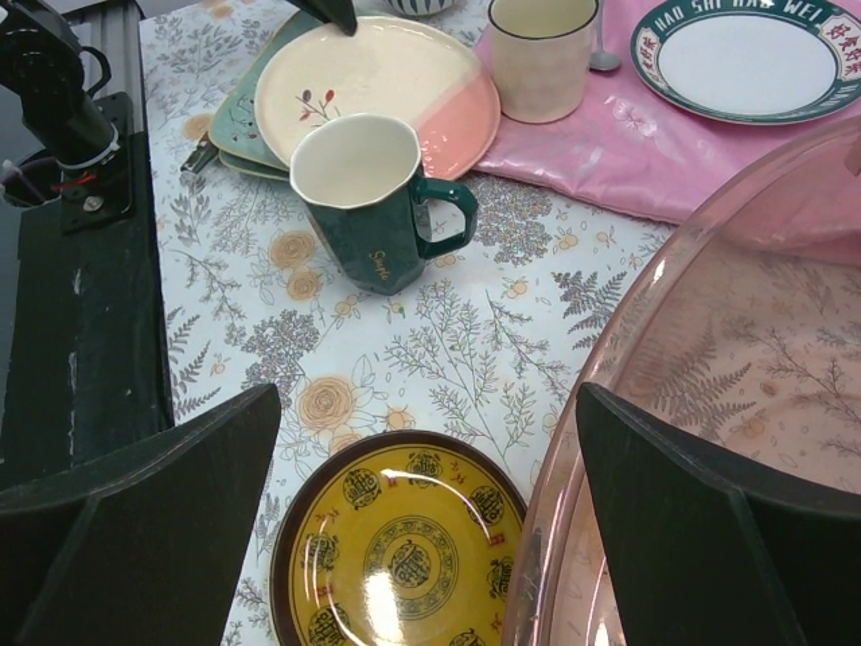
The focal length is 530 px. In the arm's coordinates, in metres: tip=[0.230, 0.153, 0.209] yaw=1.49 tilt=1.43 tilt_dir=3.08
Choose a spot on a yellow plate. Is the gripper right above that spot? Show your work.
Yellow plate: at (396, 548)
Going straight down, the gripper lands at: (463, 530)
Gap right in the picture ≈ -0.039 m
Gap up in the picture ≈ -0.008 m
Picture right, in the arm's axes = (cos(yaw), sin(yaw)) = (cos(1.49), sin(1.49)) = (0.081, 0.997)
Picture up, in the arm's axes = (-sin(yaw), cos(yaw)) = (-0.997, 0.081)
Move = gap right × picture right + gap up × picture up = -0.039 × (0.081, 0.997) + (-0.008) × (-0.997, 0.081) = (0.005, -0.040) m
Target = tip + move = (0.230, 0.153) + (0.005, -0.040) = (0.235, 0.113) m
Distance to move = √(0.005² + (-0.040)²) = 0.040 m
Lined up (within 0.02 m)? 0.040 ≥ 0.02, so no
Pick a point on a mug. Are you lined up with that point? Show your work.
Mug: at (357, 174)
Going straight down, the gripper lands at: (463, 530)
Gap right in the picture ≈ -0.056 m
Gap up in the picture ≈ 0.194 m
Picture right, in the arm's axes = (cos(yaw), sin(yaw)) = (cos(1.49), sin(1.49)) = (0.081, 0.997)
Picture up, in the arm's axes = (-sin(yaw), cos(yaw)) = (-0.997, 0.081)
Move = gap right × picture right + gap up × picture up = -0.056 × (0.081, 0.997) + 0.194 × (-0.997, 0.081) = (-0.198, -0.040) m
Target = tip + move = (0.230, 0.153) + (-0.198, -0.040) = (0.032, 0.113) m
Distance to move = √((-0.198)² + (-0.040)²) = 0.202 m
Lined up (within 0.02 m)? 0.202 ≥ 0.02, so no
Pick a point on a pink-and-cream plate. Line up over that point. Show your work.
Pink-and-cream plate: at (405, 70)
Going straight down, the gripper lands at: (463, 530)
Gap right in the picture ≈ -0.041 m
Gap up in the picture ≈ 0.390 m
Picture right, in the arm's axes = (cos(yaw), sin(yaw)) = (cos(1.49), sin(1.49)) = (0.081, 0.997)
Picture up, in the arm's axes = (-sin(yaw), cos(yaw)) = (-0.997, 0.081)
Move = gap right × picture right + gap up × picture up = -0.041 × (0.081, 0.997) + 0.390 × (-0.997, 0.081) = (-0.392, -0.009) m
Target = tip + move = (0.230, 0.153) + (-0.392, -0.009) = (-0.162, 0.144) m
Distance to move = √((-0.392)² + (-0.009)²) = 0.392 m
Already lined up (within 0.02 m)? 0.392 ≥ 0.02, so no
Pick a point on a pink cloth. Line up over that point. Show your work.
Pink cloth: at (635, 155)
Going straight down, the gripper lands at: (463, 530)
Gap right in the picture ≈ 0.149 m
Gap up in the picture ≈ 0.289 m
Picture right, in the arm's axes = (cos(yaw), sin(yaw)) = (cos(1.49), sin(1.49)) = (0.081, 0.997)
Picture up, in the arm's axes = (-sin(yaw), cos(yaw)) = (-0.997, 0.081)
Move = gap right × picture right + gap up × picture up = 0.149 × (0.081, 0.997) + 0.289 × (-0.997, 0.081) = (-0.276, 0.172) m
Target = tip + move = (0.230, 0.153) + (-0.276, 0.172) = (-0.046, 0.325) m
Distance to move = √((-0.276)² + 0.172²) = 0.325 m
Already lined up (within 0.02 m)? 0.325 ≥ 0.02, so no
